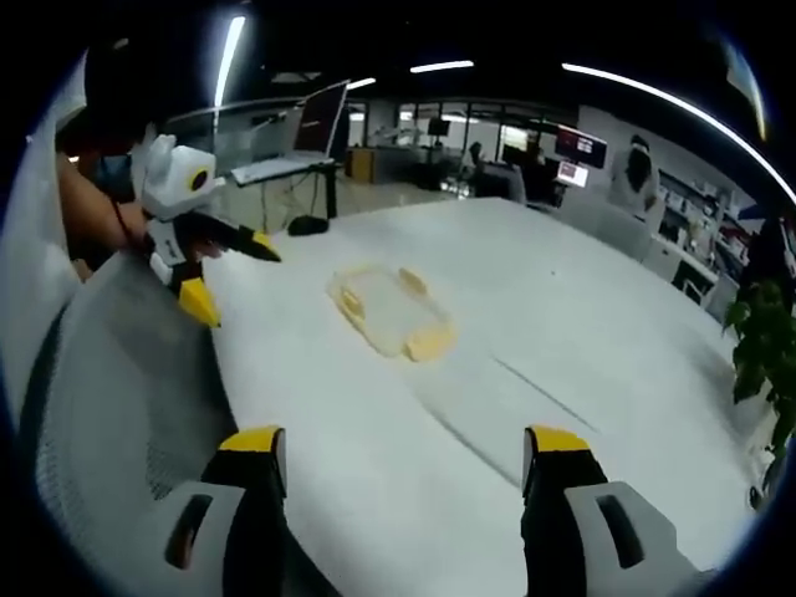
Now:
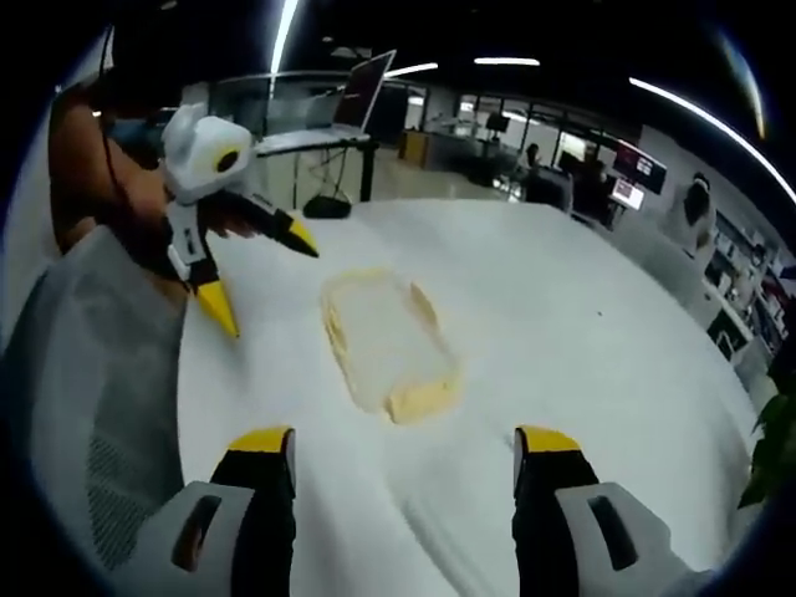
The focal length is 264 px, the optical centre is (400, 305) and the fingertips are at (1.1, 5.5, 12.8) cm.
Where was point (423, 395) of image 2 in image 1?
[431, 342]
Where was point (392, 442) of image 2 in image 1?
[413, 374]
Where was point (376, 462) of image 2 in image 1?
[408, 389]
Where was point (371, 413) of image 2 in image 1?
[392, 358]
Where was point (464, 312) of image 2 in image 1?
[445, 284]
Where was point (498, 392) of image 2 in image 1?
[486, 334]
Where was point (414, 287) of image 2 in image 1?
[403, 271]
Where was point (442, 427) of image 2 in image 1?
[450, 360]
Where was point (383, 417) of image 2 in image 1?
[403, 359]
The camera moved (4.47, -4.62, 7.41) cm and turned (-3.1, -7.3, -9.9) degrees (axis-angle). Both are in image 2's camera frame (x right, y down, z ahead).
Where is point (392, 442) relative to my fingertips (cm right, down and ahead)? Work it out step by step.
Match in image 1: (413, 374)
Lens distortion: too large to triangulate
Estimated depth: about 18.8 cm
Right of the camera: about -0.7 cm
Down from the camera: about 10.7 cm
From the fingertips = (right, down, depth) - fingertips = (-0.7, 10.7, 18.8) - (1.1, 5.5, 12.8) = (-1.8, 5.2, 6.0) cm
Is that point where the fingertips would close? no
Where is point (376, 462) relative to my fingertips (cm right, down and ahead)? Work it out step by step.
Match in image 1: (408, 389)
Lens distortion: too large to triangulate
Estimated depth: about 17.3 cm
Right of the camera: about -1.9 cm
Down from the camera: about 11.7 cm
From the fingertips = (right, down, depth) - fingertips = (-1.9, 11.7, 17.3) - (1.1, 5.5, 12.8) = (-3.0, 6.2, 4.5) cm
Is that point where the fingertips would close? no
